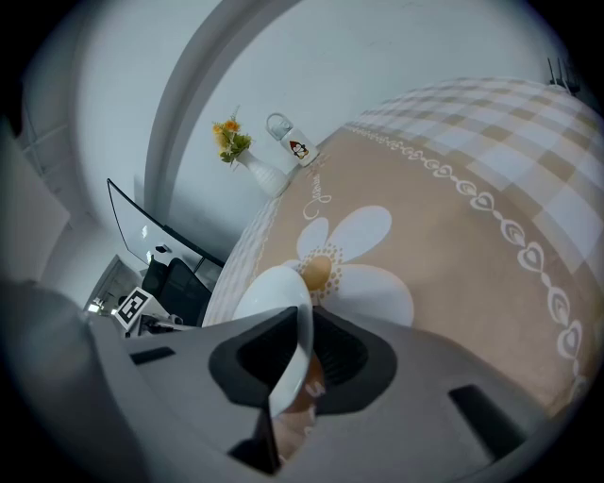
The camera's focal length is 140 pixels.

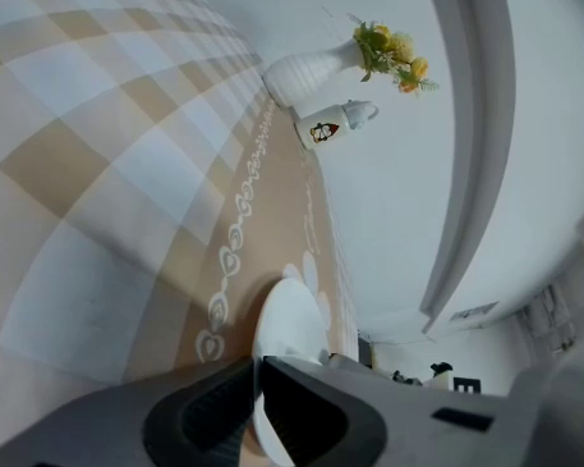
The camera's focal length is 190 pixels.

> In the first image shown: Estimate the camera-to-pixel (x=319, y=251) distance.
6.6 in
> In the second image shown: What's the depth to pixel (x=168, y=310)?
2.5 in
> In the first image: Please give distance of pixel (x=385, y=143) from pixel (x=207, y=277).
79.6 in
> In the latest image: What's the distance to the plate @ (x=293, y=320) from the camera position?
6.0 in
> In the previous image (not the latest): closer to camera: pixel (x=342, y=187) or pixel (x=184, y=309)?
Pixel (x=342, y=187)
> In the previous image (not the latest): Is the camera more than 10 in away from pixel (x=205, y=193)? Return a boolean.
True
